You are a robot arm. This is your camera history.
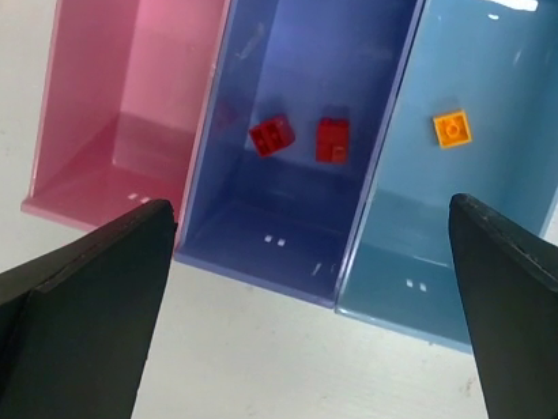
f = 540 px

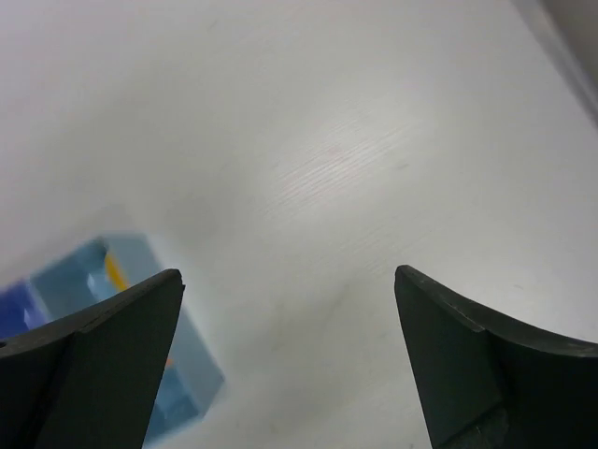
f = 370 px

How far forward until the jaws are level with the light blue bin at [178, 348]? 3.4 cm
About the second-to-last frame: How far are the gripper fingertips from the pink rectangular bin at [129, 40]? 18.9 cm
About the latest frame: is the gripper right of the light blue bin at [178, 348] yes
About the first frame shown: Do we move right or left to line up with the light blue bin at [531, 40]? right
